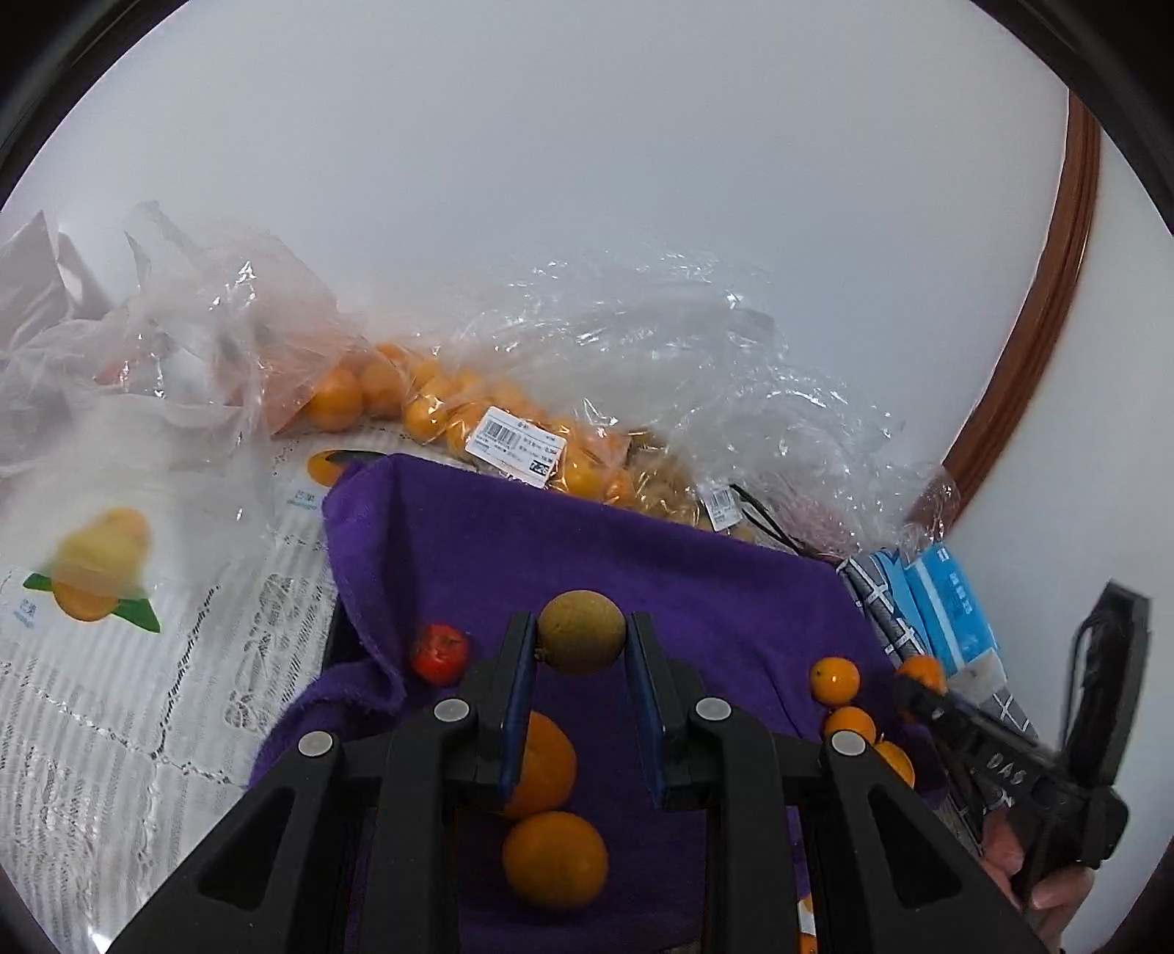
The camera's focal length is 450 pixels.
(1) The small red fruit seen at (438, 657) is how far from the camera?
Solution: The camera is 0.153m from the small red fruit seen at (438, 657).
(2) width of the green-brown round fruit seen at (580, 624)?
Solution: Close to 0.022m.
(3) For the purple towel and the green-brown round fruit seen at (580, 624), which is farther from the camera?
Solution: The purple towel is the more distant one.
